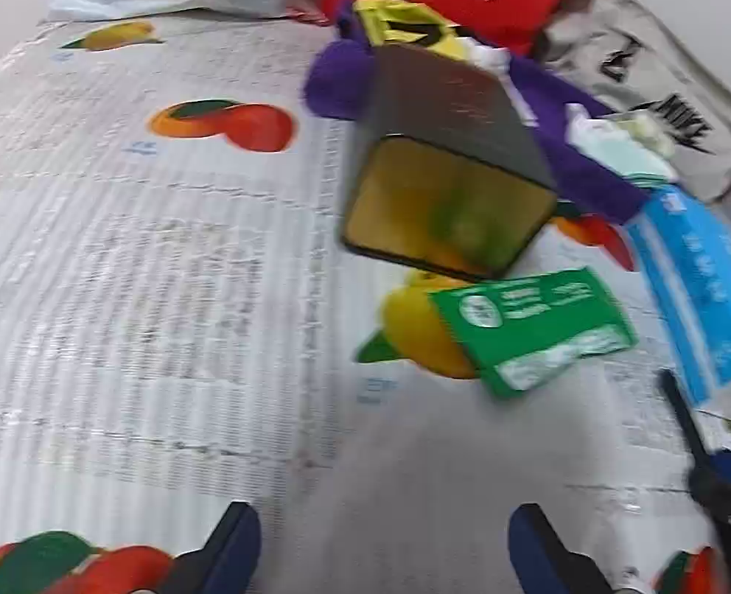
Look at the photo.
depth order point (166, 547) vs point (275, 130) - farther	point (275, 130)
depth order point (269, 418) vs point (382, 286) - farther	point (382, 286)
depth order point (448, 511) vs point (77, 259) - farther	point (77, 259)
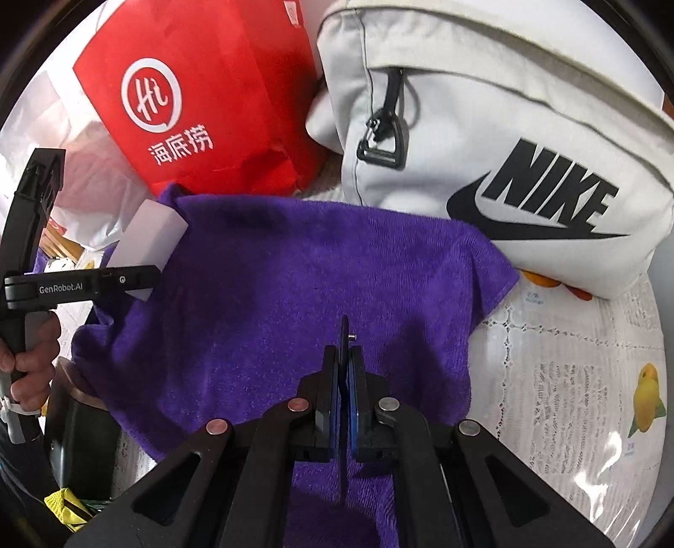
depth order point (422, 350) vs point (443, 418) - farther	point (422, 350)
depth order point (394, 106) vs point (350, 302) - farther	point (350, 302)
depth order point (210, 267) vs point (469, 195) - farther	point (210, 267)
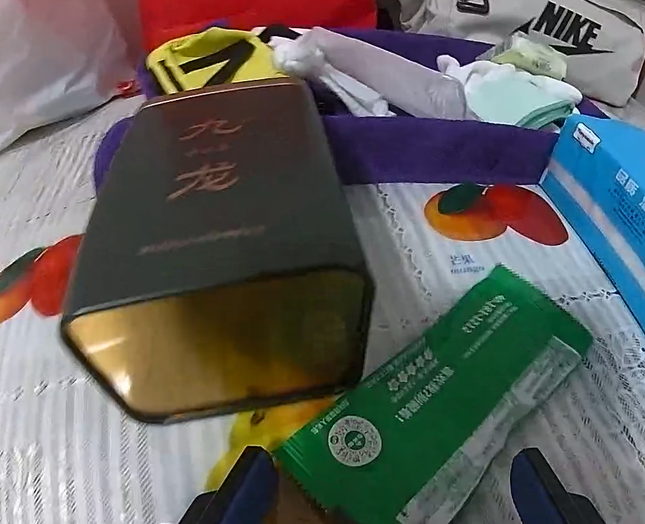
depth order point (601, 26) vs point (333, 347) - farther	point (601, 26)
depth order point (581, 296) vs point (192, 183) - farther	point (581, 296)
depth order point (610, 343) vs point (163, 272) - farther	point (610, 343)
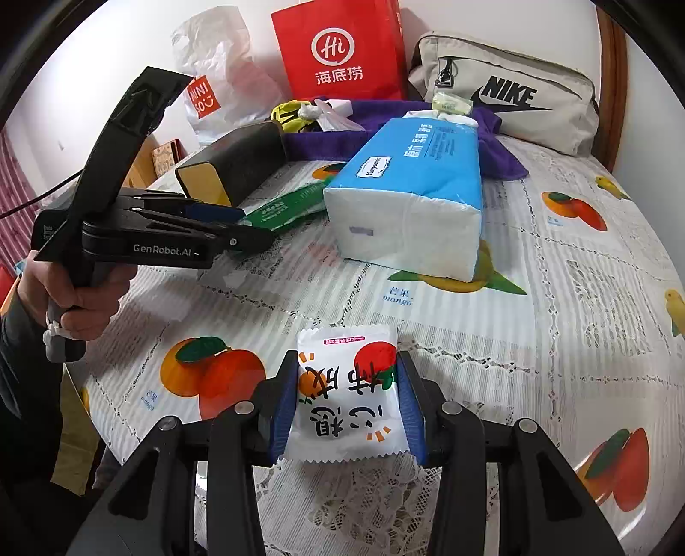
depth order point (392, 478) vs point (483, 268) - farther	point (483, 268)
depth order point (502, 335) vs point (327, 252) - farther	point (327, 252)
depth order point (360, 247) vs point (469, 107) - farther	point (469, 107)
